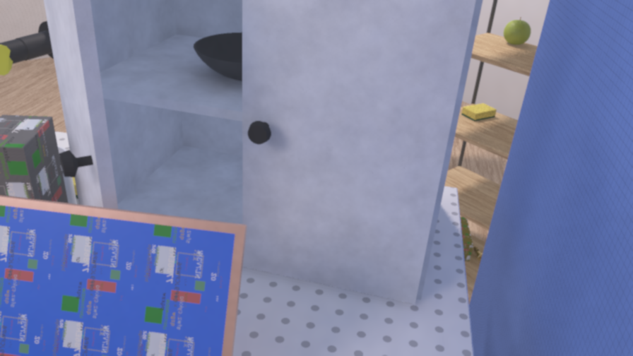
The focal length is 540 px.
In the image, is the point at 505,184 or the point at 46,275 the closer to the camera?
the point at 46,275

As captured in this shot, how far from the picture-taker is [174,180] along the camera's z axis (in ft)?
3.091

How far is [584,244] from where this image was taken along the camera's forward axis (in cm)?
56.2

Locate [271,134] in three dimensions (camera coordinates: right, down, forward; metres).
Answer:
(-0.054, -0.052, 0.656)

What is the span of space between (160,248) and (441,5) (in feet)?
1.190

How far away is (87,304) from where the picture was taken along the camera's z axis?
52.2cm

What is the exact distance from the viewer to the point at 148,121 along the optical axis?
915 mm

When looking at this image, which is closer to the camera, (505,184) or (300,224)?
(300,224)

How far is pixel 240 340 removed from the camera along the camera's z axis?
649mm

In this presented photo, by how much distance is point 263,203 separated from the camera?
0.706 m

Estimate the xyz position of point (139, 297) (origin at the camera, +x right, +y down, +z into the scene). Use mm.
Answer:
(-168, 114, 518)

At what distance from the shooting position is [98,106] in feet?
1.642

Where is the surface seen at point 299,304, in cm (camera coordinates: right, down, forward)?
(-2.3, 16.4, 71.0)

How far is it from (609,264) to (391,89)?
273mm

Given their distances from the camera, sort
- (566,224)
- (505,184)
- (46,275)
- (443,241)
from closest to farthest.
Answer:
(46,275)
(566,224)
(443,241)
(505,184)

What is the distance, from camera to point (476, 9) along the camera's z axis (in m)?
0.548

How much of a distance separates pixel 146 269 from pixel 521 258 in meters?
0.539

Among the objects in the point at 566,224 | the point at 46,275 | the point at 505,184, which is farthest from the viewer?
the point at 505,184

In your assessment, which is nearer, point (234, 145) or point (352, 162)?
point (352, 162)

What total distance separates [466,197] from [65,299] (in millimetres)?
1609

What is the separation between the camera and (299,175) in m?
0.672

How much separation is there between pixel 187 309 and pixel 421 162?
301 millimetres

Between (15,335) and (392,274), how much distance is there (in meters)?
0.430
